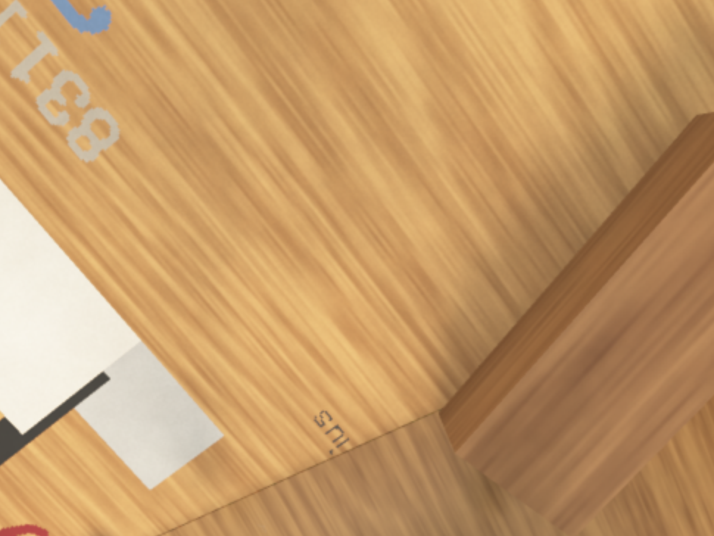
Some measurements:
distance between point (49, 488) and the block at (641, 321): 157 millimetres
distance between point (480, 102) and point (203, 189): 70 millimetres
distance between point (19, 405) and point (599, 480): 148 millimetres
